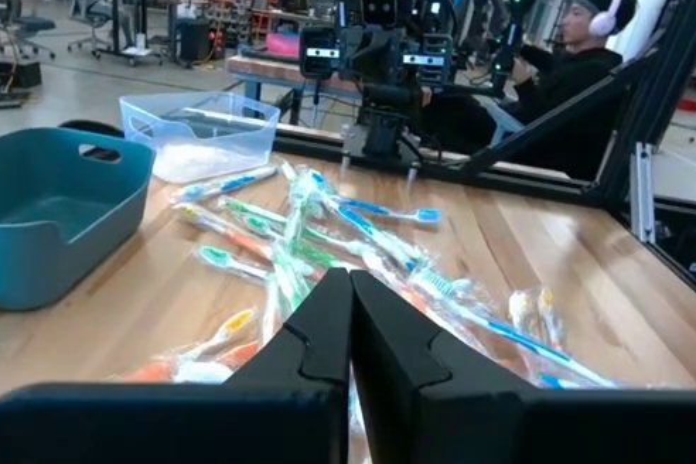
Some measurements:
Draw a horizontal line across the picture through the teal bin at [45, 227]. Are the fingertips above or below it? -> below
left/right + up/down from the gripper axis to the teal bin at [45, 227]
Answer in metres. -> 0.187 metres left, 0.054 metres down
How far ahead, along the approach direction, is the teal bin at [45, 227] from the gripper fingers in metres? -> 0.188 metres
